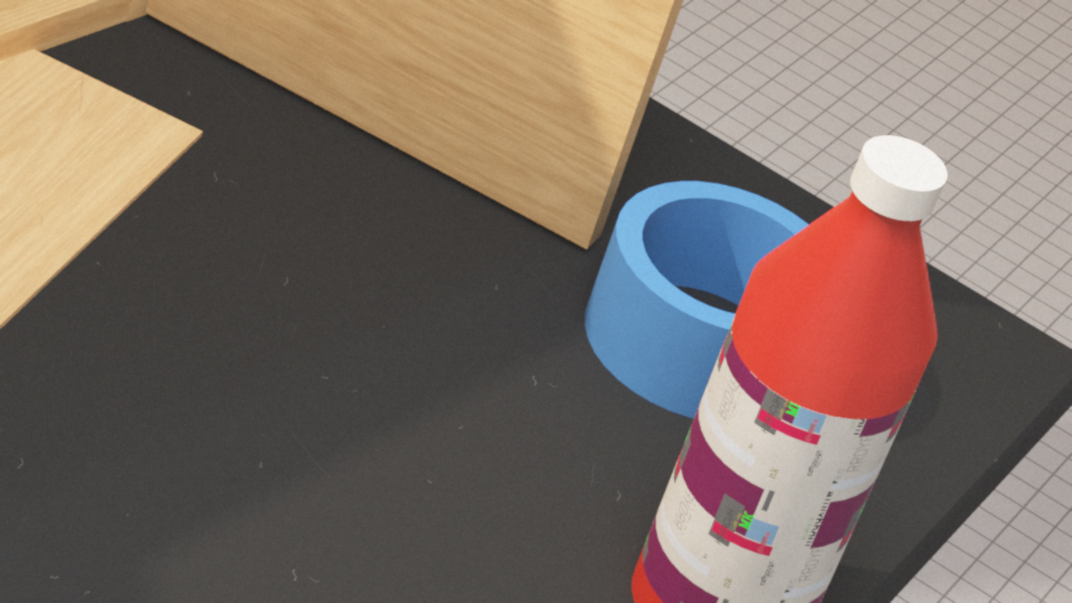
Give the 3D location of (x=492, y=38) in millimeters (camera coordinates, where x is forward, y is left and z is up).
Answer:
(1295, 18, 110)

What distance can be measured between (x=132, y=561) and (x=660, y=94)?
81.02 inches

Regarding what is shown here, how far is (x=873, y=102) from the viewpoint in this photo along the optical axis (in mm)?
3224

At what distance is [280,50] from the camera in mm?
1349

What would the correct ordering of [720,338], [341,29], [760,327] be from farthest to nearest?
1. [341,29]
2. [720,338]
3. [760,327]

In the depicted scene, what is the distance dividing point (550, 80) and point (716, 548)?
0.26 m

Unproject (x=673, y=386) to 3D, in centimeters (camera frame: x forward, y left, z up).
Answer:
(125.2, -5.6, -3.4)

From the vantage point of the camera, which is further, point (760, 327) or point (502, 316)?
point (502, 316)

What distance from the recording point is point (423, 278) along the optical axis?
1.28 meters

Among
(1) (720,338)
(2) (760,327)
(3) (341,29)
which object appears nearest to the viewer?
(2) (760,327)

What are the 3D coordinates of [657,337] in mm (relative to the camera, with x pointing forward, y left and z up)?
(1244, -49, -15)

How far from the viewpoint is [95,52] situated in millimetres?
1346

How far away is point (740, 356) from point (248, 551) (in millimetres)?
196

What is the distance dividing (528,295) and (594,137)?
71 mm

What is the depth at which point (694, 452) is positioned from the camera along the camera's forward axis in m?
1.12

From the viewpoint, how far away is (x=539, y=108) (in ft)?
4.27

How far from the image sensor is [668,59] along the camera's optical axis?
3.18 m

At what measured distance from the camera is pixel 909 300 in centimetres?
106.2

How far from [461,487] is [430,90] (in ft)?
0.69

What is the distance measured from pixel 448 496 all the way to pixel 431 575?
0.05 meters

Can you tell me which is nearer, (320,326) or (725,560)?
(725,560)

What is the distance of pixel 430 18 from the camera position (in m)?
1.30
